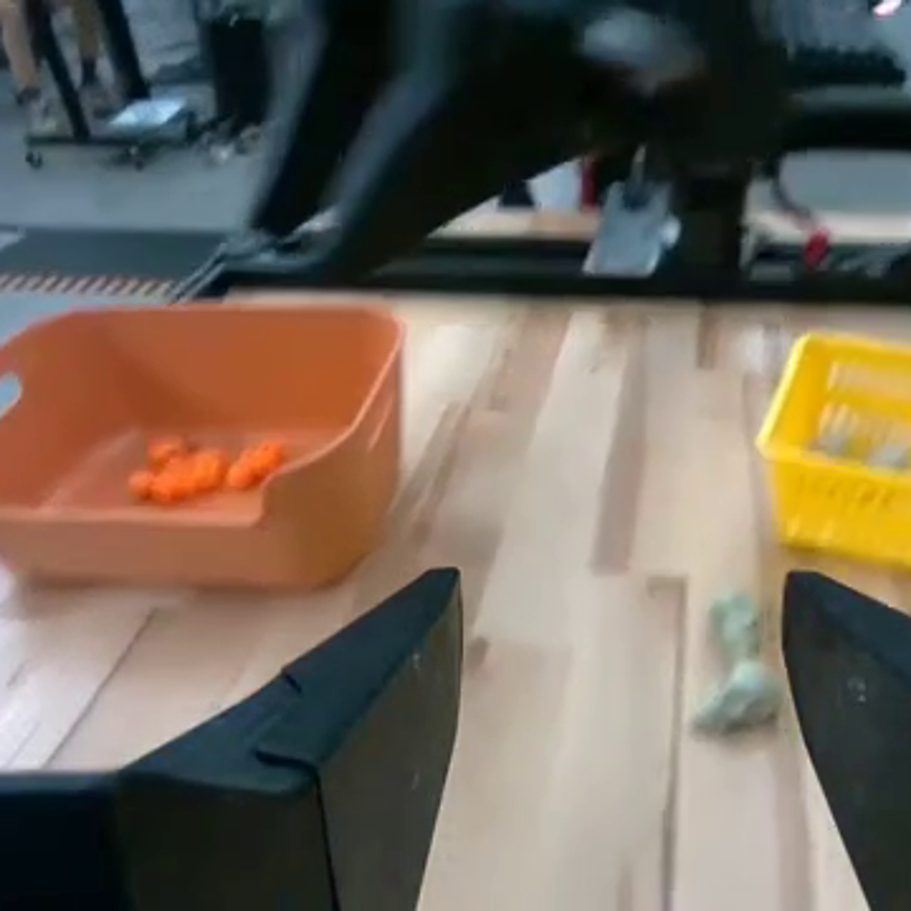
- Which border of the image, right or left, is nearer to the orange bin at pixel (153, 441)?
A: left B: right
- A: left
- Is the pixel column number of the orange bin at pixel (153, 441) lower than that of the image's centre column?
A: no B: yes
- B: yes
